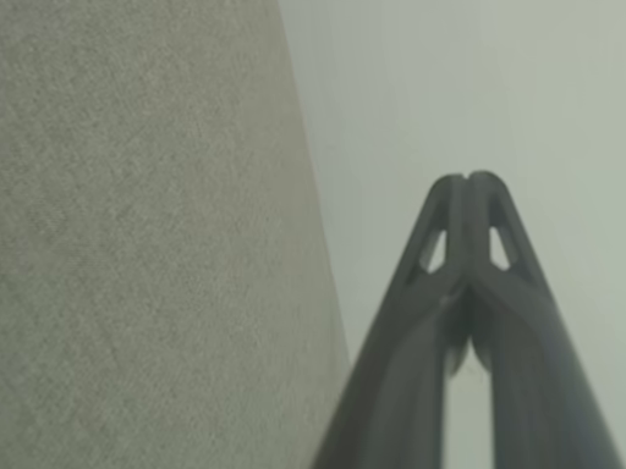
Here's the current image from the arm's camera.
Tell me: the spot at (616, 352) or the spot at (503, 7), which is nearer the camera?
(A) the spot at (616, 352) (B) the spot at (503, 7)

B

Which one is more in the foreground, the spot at (618, 318) or the spot at (6, 246)?
(A) the spot at (618, 318) (B) the spot at (6, 246)

B

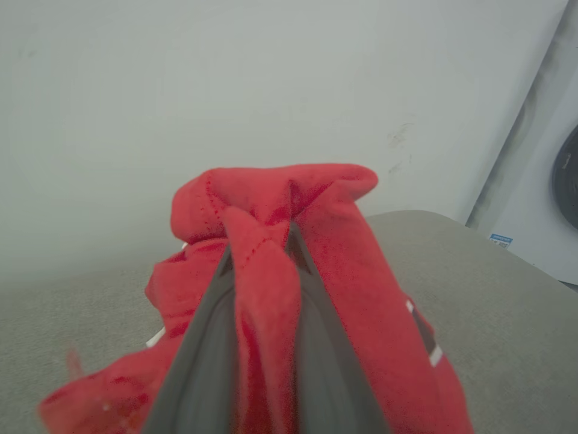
Tell me: the spot at (466, 138) or the spot at (349, 63), which is nearer the camera?
(A) the spot at (466, 138) (B) the spot at (349, 63)

B

Which one is more in the foreground, the spot at (527, 51) or the spot at (375, 115)?
(A) the spot at (527, 51) (B) the spot at (375, 115)

B

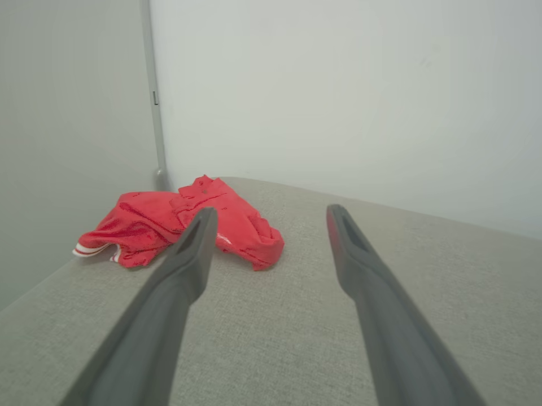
Tell me: the spot at (534, 259) or the spot at (529, 60), which is nearer the camera?
(A) the spot at (534, 259) (B) the spot at (529, 60)

A

Which one is more in the foreground, the spot at (273, 282) or the spot at (440, 136)?
(A) the spot at (273, 282) (B) the spot at (440, 136)

A

